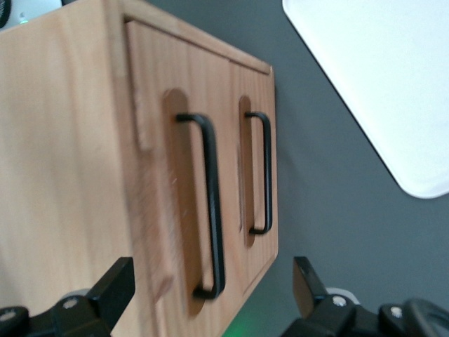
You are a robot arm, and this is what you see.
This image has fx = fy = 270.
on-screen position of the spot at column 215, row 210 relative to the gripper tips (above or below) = above
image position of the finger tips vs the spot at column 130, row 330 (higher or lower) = higher
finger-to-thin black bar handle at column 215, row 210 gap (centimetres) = 7.7
